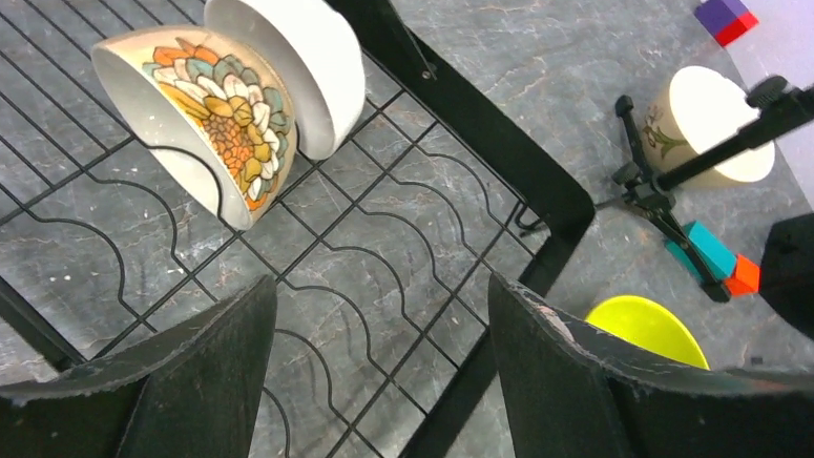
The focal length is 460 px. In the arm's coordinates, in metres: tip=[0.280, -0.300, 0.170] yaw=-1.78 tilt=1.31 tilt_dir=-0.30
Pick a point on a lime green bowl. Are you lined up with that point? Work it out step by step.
Lime green bowl: at (628, 316)
Going straight down, the gripper lands at: (306, 354)
Gap right in the picture ≈ 0.225 m
Gap up in the picture ≈ 0.029 m
Picture right, in the arm's axes = (cos(yaw), sin(yaw)) = (cos(-1.78), sin(-1.78)) = (-0.208, -0.978)
Picture up, in the arm's axes = (-sin(yaw), cos(yaw)) = (0.978, -0.208)
Move = gap right · picture right + gap up · picture up = 0.225 · (-0.208, -0.978) + 0.029 · (0.978, -0.208) = (-0.018, -0.226) m
Target = tip + move = (0.280, -0.300) + (-0.018, -0.226) = (0.262, -0.526) m
Length of the move = √((-0.018)² + (-0.226)²) = 0.227 m
Lined up (within 0.02 m)? 0.227 ≥ 0.02, so no
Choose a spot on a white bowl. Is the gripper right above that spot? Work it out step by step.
White bowl: at (269, 13)
Going straight down, the gripper lands at: (306, 354)
Gap right in the picture ≈ -0.047 m
Gap up in the picture ≈ 0.149 m
Picture right, in the arm's axes = (cos(yaw), sin(yaw)) = (cos(-1.78), sin(-1.78)) = (-0.208, -0.978)
Picture up, in the arm's axes = (-sin(yaw), cos(yaw)) = (0.978, -0.208)
Move = gap right · picture right + gap up · picture up = -0.047 · (-0.208, -0.978) + 0.149 · (0.978, -0.208) = (0.155, 0.015) m
Target = tip + move = (0.280, -0.300) + (0.155, 0.015) = (0.435, -0.285) m
Length of the move = √(0.155² + 0.015²) = 0.156 m
Lined up (within 0.02 m)? 0.156 ≥ 0.02, so no
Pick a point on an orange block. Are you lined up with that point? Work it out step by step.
Orange block: at (742, 285)
Going straight down, the gripper lands at: (306, 354)
Gap right in the picture ≈ 0.371 m
Gap up in the picture ≈ 0.069 m
Picture right, in the arm's axes = (cos(yaw), sin(yaw)) = (cos(-1.78), sin(-1.78)) = (-0.208, -0.978)
Picture up, in the arm's axes = (-sin(yaw), cos(yaw)) = (0.978, -0.208)
Move = gap right · picture right + gap up · picture up = 0.371 · (-0.208, -0.978) + 0.069 · (0.978, -0.208) = (-0.010, -0.377) m
Target = tip + move = (0.280, -0.300) + (-0.010, -0.377) = (0.270, -0.677) m
Length of the move = √((-0.010)² + (-0.377)²) = 0.377 m
Lined up (within 0.02 m)? 0.377 ≥ 0.02, so no
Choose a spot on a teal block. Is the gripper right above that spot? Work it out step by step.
Teal block: at (717, 256)
Going straight down, the gripper lands at: (306, 354)
Gap right in the picture ≈ 0.346 m
Gap up in the picture ≈ 0.091 m
Picture right, in the arm's axes = (cos(yaw), sin(yaw)) = (cos(-1.78), sin(-1.78)) = (-0.208, -0.978)
Picture up, in the arm's axes = (-sin(yaw), cos(yaw)) = (0.978, -0.208)
Move = gap right · picture right + gap up · picture up = 0.346 · (-0.208, -0.978) + 0.091 · (0.978, -0.208) = (0.017, -0.357) m
Target = tip + move = (0.280, -0.300) + (0.017, -0.357) = (0.297, -0.657) m
Length of the move = √(0.017² + (-0.357)²) = 0.357 m
Lined up (within 0.02 m)? 0.357 ≥ 0.02, so no
